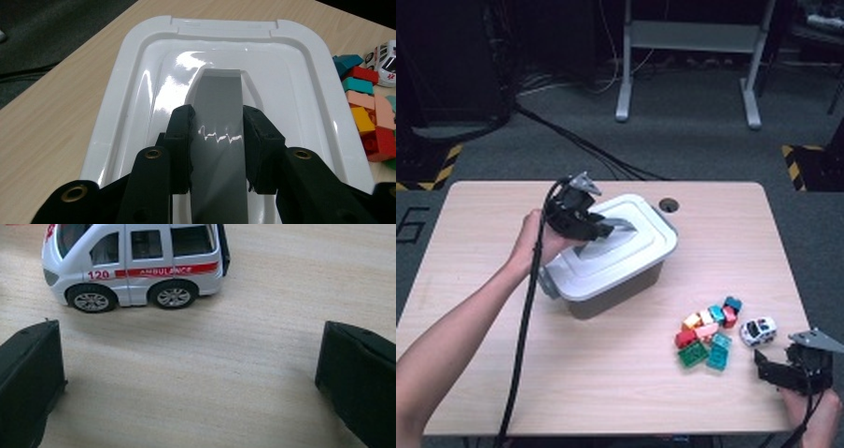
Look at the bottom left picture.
In this image, the depth of the toy ambulance at column 138, row 230 is roughly 3.3 in.
From the lens, pixel column 363, row 422 is about 3.1 in away.
In this image, the depth of pixel column 204, row 263 is roughly 3.8 in.
The distance from the camera to pixel column 240, row 299 comes out to 4.7 in.
From the look of it, pixel column 275, row 251 is 5.1 in from the camera.
The 3D distance between the toy ambulance at column 138, row 230 and pixel column 257, row 321 comes to 2.1 in.
Looking through the camera, pixel column 36, row 314 is about 4.3 in away.
